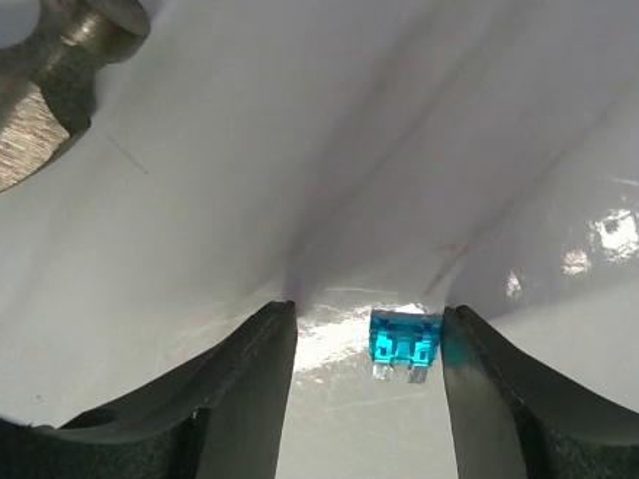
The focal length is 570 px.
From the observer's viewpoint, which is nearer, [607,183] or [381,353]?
[607,183]

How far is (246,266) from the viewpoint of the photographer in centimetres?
15.0

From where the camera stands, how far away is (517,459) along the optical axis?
0.073 metres

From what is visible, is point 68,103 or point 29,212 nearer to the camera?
point 68,103

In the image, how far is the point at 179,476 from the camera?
2.53 inches

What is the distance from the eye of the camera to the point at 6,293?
16.4 cm

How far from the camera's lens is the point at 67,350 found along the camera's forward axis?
6.69 inches

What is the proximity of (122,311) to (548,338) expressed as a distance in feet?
0.379

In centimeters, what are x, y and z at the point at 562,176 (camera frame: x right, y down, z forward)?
(5.7, -1.5, 12.9)

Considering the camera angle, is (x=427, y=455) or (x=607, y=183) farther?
(x=427, y=455)

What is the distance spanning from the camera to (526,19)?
0.117 meters

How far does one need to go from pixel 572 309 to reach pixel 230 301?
90 mm

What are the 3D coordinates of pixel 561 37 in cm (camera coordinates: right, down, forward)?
(5.1, -4.3, 11.7)

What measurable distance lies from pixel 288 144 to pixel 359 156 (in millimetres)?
17

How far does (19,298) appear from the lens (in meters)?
0.165

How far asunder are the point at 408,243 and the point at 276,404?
0.050 metres

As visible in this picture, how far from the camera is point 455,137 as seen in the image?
0.129 metres

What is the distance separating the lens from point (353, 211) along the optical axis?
14.0 cm

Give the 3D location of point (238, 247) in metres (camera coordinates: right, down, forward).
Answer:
(-0.020, 0.002, 0.148)

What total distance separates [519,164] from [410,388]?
70 mm

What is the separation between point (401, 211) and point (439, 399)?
58 mm
